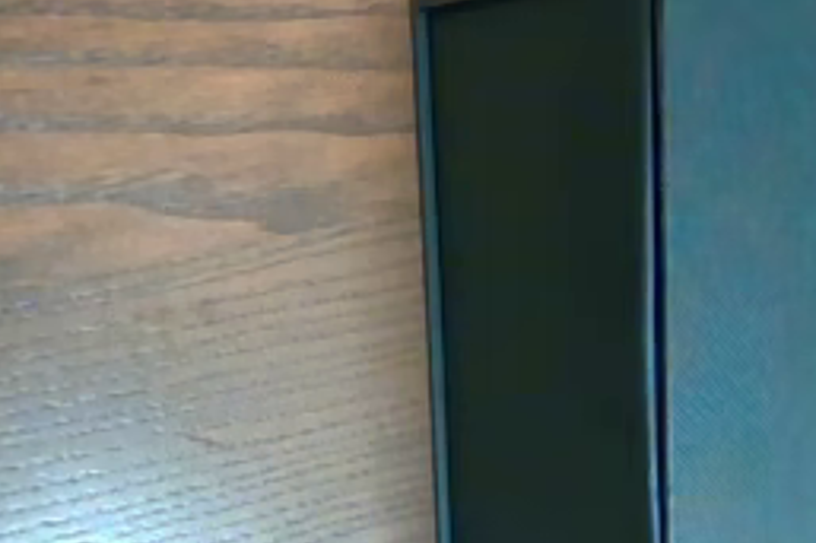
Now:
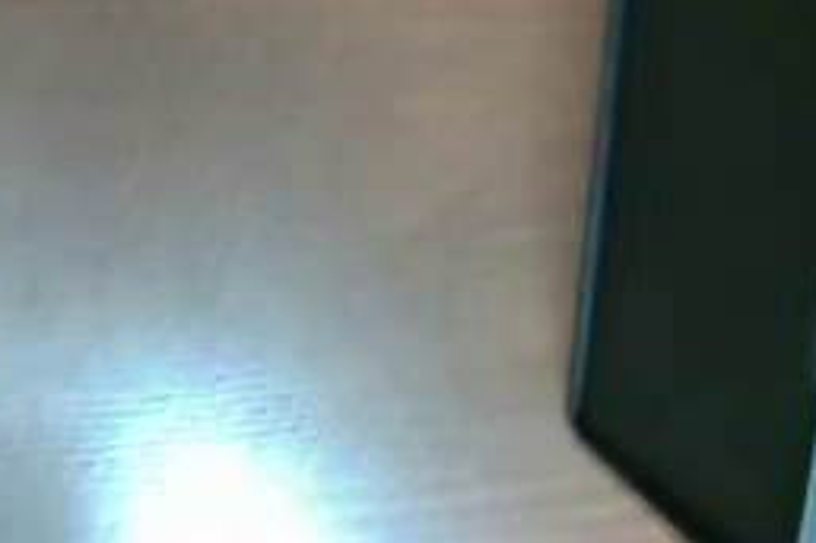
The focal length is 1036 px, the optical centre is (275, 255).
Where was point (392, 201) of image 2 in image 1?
[241, 527]
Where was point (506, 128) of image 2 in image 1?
[344, 439]
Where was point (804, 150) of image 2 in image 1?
[614, 485]
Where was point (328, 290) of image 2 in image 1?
out of view
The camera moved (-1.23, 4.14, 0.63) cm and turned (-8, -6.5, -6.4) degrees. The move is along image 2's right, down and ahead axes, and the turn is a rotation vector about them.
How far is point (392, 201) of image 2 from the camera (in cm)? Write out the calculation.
Same point in image 1: (241, 527)
Lens distortion: small
Corrected for the turn = (241, 527) rotated by (8, 6.5, 6.4) degrees = (337, 378)
Shift in y = 378 - 201 = 177 px
Pixels from centre = 378 - 255 = 123 px
Depth = (focal length × move down - pixels from centre × move ahead) / shift = (1036 × 4.14 - 123 × 0.63) / 177 = (4289.04 - 77.49) / 177 = 4211.55 / 177 = 23.8 cm
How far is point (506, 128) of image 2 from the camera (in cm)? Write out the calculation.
Same point in image 1: (344, 439)
Lens distortion: small
Corrected for the turn = (344, 439) rotated by (8, 6.5, 6.4) degrees = (448, 307)
Shift in y = 307 - 128 = 179 px
Pixels from centre = 307 - 255 = 52 px
Depth = (focal length × move down - pixels from centre × move ahead) / shift = (1036 × 4.14 - 52 × 0.63) / 179 = (4289.04 - 32.76) / 179 = 4256.28 / 179 = 23.8 cm
